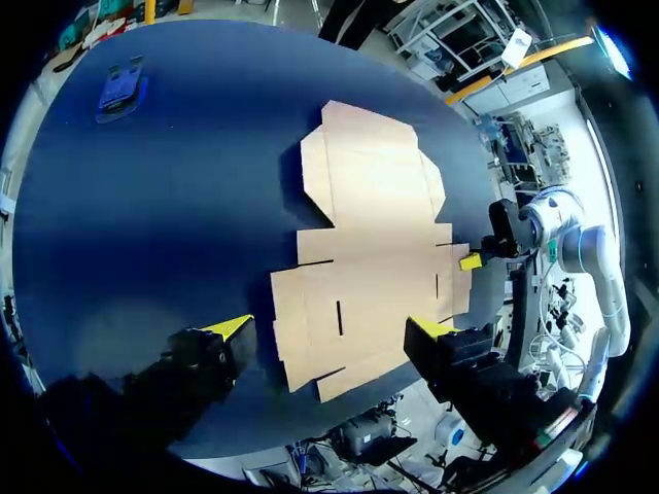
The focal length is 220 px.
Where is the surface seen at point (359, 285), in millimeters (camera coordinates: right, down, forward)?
(35, 54, 265)

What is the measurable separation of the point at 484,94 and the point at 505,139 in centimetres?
87.1

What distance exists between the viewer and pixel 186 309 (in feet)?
0.55

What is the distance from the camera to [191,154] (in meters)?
0.18

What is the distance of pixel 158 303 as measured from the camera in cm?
15.4

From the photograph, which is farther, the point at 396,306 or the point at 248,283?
the point at 396,306

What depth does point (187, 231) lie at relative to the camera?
0.586ft

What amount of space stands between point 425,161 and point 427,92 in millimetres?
294

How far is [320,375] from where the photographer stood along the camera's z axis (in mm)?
223

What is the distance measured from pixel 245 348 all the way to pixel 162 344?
0.492ft

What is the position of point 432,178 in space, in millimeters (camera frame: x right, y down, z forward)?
(197, -123, 377)

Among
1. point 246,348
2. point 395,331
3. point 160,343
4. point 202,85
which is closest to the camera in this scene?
point 246,348

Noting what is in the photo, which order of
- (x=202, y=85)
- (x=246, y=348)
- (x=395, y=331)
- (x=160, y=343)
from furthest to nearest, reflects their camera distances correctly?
(x=395, y=331) > (x=202, y=85) > (x=160, y=343) > (x=246, y=348)

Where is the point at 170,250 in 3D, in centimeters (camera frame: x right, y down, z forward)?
(-15.5, 0.8, 16.8)

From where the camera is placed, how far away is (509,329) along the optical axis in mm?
2503

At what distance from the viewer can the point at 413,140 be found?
0.37 metres

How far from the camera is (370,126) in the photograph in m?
0.31

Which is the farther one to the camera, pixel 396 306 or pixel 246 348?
pixel 396 306

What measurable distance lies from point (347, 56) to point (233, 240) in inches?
16.61

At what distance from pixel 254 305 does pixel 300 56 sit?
0.39m

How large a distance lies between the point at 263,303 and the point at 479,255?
1.142 ft

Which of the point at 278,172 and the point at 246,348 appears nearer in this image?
the point at 246,348

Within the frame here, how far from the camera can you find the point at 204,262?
0.18 m
